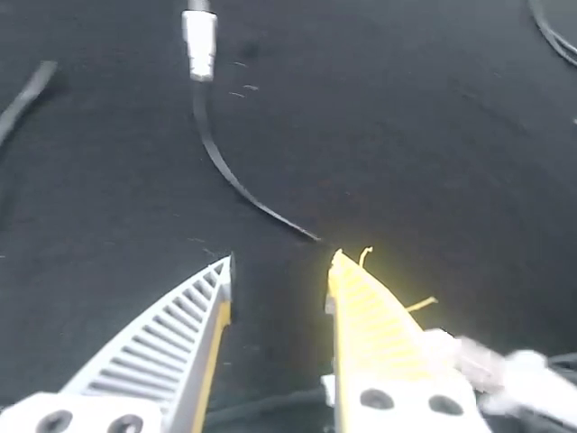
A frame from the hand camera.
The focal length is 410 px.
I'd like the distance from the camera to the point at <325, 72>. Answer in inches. 12.0 in.
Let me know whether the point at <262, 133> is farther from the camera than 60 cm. No.
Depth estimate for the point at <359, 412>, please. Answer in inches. 2.8 in.
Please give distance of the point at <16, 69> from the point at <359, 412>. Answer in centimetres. 26.5 cm.
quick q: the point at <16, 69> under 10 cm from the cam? No.
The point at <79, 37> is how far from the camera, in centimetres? 26.8 cm.
